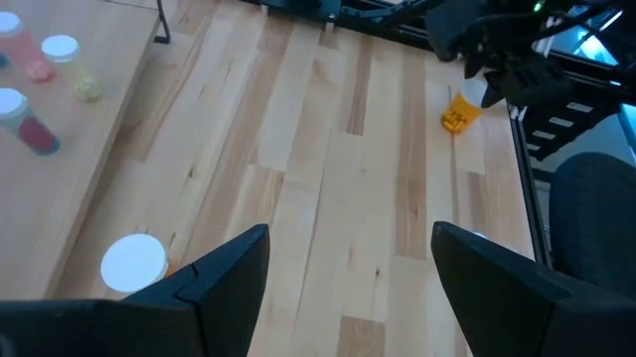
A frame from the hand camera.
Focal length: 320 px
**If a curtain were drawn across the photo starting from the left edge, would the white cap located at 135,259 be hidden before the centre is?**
yes

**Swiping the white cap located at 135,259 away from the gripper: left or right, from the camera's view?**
left

